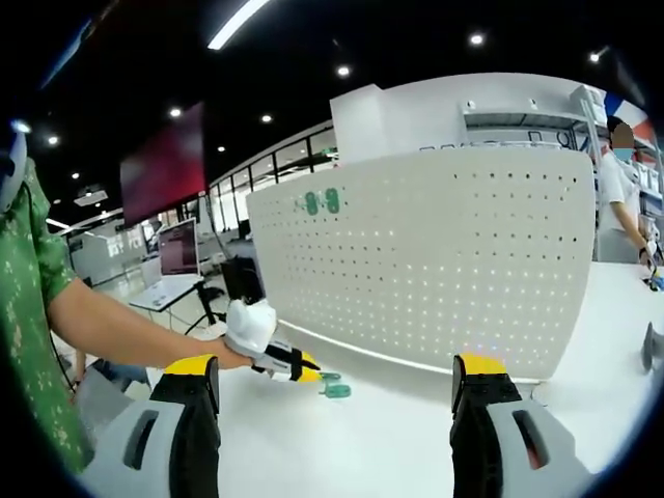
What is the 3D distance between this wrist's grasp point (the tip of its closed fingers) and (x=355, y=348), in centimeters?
35.4

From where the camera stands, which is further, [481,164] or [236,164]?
[236,164]

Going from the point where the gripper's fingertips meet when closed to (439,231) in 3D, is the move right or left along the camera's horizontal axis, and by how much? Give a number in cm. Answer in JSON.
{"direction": "right", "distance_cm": 13.2}

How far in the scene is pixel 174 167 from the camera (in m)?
0.586

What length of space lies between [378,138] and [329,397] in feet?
8.794

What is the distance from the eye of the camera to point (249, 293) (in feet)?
8.466

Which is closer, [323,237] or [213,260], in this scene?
[323,237]

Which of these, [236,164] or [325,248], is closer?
[325,248]

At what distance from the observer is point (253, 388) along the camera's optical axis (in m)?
0.356

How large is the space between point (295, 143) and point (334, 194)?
434.9 centimetres

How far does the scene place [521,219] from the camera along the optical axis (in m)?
0.201

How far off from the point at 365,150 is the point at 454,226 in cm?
257.7

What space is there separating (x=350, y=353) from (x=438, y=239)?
0.998 ft

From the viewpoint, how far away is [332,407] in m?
0.304

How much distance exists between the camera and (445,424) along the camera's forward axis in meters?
0.221

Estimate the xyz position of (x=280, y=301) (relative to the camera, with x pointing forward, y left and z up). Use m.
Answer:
(0.573, 0.148, -0.120)

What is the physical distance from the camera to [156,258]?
9.542ft

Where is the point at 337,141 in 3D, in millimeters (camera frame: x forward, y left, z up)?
(2668, -30, 1555)

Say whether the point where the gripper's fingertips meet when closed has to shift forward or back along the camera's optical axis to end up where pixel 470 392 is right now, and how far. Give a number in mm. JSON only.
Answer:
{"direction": "back", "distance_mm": 66}

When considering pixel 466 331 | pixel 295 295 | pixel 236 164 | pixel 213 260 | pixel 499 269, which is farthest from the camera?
pixel 236 164

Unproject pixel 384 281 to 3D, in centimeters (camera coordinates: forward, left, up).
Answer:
(35.8, -8.2, -4.1)

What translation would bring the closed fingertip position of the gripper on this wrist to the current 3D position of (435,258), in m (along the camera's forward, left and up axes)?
(0.166, -0.133, 0.053)

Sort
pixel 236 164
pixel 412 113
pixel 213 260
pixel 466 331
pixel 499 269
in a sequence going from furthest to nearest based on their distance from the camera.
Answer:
1. pixel 236 164
2. pixel 213 260
3. pixel 412 113
4. pixel 466 331
5. pixel 499 269

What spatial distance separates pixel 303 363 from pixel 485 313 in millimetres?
313

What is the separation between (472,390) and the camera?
2.45 inches

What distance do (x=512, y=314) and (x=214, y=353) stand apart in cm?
45.0

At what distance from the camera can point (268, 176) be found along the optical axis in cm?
469.0
